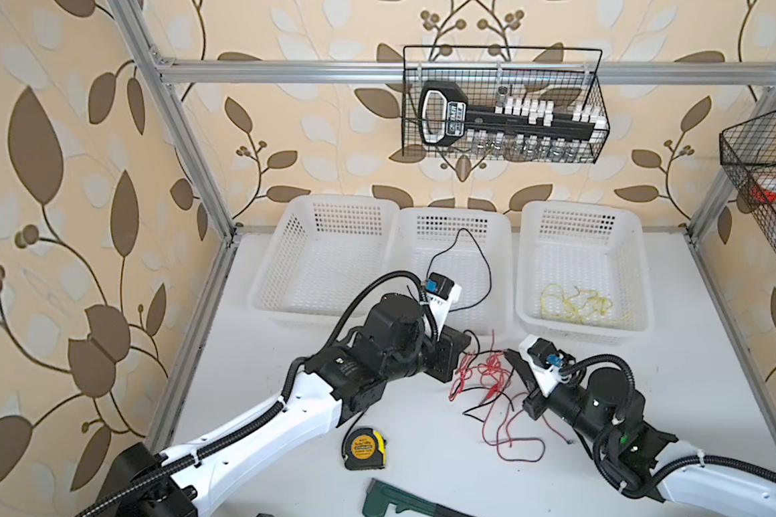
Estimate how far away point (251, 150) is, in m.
1.09
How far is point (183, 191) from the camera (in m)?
1.09
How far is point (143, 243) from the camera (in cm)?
91.1
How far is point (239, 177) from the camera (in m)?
1.15
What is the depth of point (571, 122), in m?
0.84
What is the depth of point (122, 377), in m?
0.88
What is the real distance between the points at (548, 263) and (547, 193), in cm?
16.7
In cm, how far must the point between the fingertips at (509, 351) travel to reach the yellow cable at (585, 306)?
33.1
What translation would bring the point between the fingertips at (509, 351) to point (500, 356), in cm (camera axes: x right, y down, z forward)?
-1.3, 1.1, 1.4
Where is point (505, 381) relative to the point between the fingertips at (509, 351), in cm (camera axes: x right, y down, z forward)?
0.4, 6.4, 7.0
